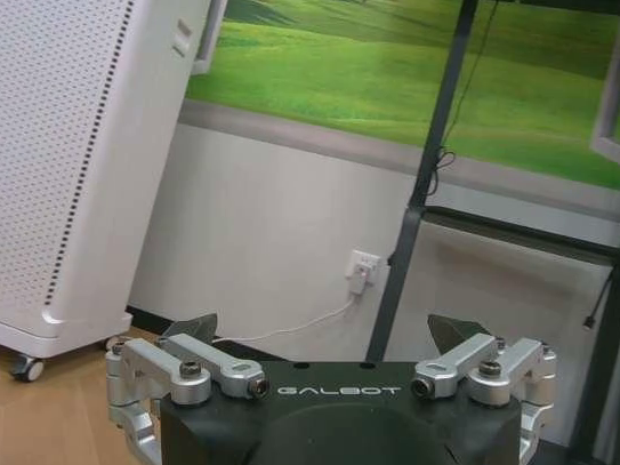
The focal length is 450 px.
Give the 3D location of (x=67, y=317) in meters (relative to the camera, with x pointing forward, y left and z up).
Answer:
(0.964, 0.528, -0.184)

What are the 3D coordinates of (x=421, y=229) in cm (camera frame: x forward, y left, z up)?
(130.3, -32.4, 1.1)

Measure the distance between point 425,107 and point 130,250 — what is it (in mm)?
918

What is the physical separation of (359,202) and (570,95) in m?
0.656

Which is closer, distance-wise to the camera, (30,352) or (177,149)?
(30,352)

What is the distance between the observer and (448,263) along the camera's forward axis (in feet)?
4.220

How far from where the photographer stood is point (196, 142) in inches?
57.00

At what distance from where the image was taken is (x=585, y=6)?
1054mm

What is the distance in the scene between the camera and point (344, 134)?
4.443 ft

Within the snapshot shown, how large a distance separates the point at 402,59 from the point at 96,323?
43.90 inches

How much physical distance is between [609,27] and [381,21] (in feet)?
2.047

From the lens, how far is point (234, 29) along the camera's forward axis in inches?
56.43

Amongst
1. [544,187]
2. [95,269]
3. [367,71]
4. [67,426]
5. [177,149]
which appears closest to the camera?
[67,426]

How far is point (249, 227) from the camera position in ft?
4.615

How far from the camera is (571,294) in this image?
4.011 feet

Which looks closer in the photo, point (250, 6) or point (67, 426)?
point (67, 426)

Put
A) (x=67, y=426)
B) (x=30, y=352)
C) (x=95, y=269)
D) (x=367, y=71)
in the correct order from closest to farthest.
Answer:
(x=67, y=426), (x=30, y=352), (x=95, y=269), (x=367, y=71)

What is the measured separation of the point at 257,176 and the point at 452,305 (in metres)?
0.700

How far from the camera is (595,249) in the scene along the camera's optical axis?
94.1 cm

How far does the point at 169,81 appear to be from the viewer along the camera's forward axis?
109.7 centimetres

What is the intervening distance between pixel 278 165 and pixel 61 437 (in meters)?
0.902

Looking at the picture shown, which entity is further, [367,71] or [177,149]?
[177,149]

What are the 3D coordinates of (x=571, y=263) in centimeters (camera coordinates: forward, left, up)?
(122.4, -71.1, -8.3)
